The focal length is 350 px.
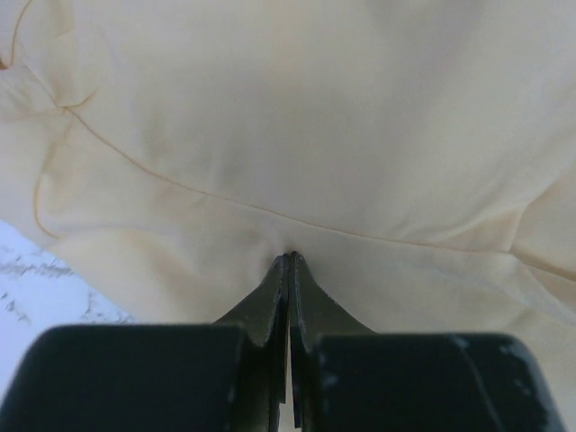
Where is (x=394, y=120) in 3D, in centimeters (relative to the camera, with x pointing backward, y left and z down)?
(-12.2, -3.5, -3.4)

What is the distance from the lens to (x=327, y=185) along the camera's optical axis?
137 millimetres

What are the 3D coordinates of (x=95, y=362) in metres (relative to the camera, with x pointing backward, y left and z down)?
(-0.032, 0.018, 0.013)

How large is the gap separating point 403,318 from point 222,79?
118 millimetres

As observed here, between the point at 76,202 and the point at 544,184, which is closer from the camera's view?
the point at 544,184

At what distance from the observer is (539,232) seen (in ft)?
0.39

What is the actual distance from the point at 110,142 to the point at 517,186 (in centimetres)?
16.6

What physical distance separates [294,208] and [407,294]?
0.183ft

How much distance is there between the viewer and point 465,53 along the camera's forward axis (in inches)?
4.33

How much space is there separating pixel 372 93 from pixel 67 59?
5.35 inches

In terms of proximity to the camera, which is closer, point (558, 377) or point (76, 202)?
point (558, 377)

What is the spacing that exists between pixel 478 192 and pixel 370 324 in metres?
0.07

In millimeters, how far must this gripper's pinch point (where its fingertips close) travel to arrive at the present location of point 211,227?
38

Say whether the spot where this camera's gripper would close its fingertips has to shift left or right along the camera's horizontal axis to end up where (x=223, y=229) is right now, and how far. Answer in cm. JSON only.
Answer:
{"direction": "left", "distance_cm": 2.9}

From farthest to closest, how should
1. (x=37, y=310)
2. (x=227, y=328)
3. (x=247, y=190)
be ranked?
(x=37, y=310) > (x=247, y=190) > (x=227, y=328)

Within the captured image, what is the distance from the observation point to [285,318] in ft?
0.27

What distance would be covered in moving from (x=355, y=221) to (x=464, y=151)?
0.149ft

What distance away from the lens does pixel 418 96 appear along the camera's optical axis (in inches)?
4.64

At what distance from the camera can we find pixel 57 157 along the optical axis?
0.533 ft

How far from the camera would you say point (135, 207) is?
16.1 cm

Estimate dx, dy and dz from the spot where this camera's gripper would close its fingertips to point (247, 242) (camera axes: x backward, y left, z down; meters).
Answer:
(-0.007, 0.019, -0.007)

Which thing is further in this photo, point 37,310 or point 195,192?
point 37,310

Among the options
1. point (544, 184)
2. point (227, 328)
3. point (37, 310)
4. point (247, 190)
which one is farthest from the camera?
point (37, 310)

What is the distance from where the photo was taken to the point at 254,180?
14.6cm

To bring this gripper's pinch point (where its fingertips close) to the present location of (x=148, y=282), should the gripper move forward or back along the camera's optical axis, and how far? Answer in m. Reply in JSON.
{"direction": "forward", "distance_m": 0.024}

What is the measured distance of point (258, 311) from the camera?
0.282ft

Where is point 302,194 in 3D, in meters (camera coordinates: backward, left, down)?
(-0.141, -0.004, -0.009)
